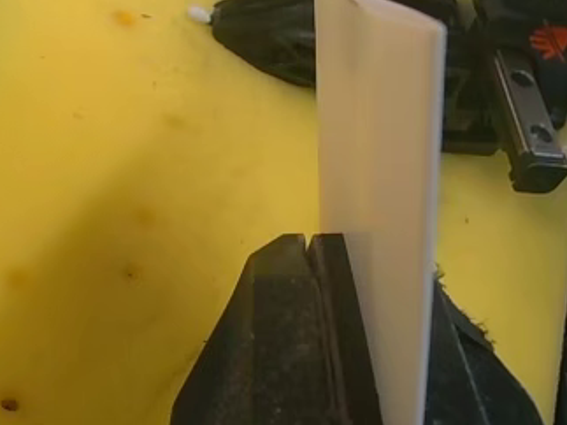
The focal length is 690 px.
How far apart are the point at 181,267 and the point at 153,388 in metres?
0.03

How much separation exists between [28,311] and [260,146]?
0.08 meters

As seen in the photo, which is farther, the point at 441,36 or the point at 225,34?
the point at 225,34

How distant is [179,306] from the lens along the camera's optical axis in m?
0.14

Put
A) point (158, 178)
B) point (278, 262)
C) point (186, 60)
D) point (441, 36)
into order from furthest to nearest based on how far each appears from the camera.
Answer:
point (186, 60) > point (158, 178) > point (278, 262) > point (441, 36)

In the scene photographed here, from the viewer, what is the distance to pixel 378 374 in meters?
0.07

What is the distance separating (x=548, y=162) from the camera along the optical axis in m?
0.18

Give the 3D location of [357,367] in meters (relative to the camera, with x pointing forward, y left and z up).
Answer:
(0.066, -0.007, -0.015)

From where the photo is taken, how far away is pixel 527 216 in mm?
238

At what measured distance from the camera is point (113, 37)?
0.595 ft

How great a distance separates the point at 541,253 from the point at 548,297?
0.059 feet

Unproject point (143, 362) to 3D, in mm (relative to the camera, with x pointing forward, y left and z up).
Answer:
(132, 27, -29)

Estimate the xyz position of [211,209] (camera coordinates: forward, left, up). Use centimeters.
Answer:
(16.6, 1.7, 0.0)

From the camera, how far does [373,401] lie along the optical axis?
0.06 m

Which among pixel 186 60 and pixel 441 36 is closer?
pixel 441 36

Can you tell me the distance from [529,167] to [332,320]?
4.80 inches

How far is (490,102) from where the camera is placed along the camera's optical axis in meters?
0.20

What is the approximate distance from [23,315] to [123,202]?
0.04 meters

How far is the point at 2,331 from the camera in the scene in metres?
0.12

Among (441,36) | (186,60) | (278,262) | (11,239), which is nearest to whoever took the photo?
(441,36)

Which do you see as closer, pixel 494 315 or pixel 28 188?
pixel 28 188

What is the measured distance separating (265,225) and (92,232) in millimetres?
46

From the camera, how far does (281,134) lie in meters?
0.20
